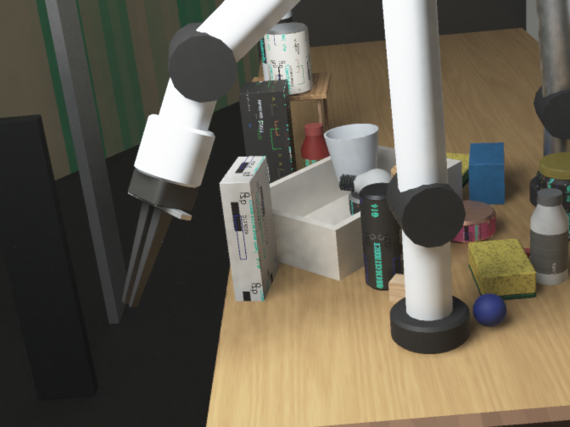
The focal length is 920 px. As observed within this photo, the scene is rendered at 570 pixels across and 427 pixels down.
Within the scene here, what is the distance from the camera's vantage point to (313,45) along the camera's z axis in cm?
258.2

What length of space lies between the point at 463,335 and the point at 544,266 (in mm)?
183

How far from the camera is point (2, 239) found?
257.2 centimetres

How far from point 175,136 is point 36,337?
1.884 m

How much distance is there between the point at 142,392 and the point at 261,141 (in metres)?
1.507

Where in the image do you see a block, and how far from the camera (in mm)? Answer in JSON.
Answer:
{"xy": [487, 173], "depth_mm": 1407}

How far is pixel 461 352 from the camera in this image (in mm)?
1044

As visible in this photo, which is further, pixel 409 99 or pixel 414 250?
pixel 414 250

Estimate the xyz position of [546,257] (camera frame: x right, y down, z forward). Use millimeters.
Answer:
(331, 55, 1155)

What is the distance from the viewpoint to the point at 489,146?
147.5 cm

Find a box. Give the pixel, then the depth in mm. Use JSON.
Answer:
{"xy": [269, 125], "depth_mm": 1448}

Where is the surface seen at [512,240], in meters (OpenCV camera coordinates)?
(0.303, 0.036, 1.217)

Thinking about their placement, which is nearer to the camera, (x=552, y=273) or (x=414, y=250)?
(x=414, y=250)

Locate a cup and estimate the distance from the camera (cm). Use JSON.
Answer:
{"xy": [354, 150], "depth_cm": 137.7}

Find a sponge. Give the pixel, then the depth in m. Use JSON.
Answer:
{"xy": [502, 268], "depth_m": 1.143}

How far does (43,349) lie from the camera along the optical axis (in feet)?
8.880

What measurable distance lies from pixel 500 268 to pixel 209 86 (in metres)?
0.443

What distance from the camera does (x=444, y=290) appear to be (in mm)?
1037

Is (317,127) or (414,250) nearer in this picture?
(414,250)

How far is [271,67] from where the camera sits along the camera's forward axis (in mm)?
1528

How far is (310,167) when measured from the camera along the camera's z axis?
1.445 metres
